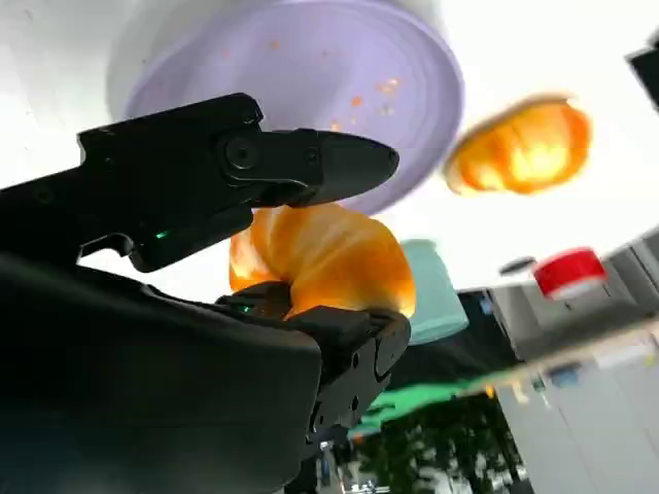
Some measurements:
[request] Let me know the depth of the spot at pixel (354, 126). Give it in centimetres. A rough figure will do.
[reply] Roughly 26 centimetres.
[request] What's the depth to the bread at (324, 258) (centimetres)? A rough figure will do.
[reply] Somewhere near 14 centimetres.
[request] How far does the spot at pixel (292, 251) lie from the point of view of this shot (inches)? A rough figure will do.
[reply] It's roughly 6 inches from the lens.
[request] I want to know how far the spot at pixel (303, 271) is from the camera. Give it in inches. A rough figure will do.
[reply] 5 inches.
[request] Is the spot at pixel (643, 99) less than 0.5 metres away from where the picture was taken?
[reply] Yes
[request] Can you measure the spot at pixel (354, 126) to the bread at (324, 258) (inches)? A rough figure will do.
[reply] About 6 inches apart.
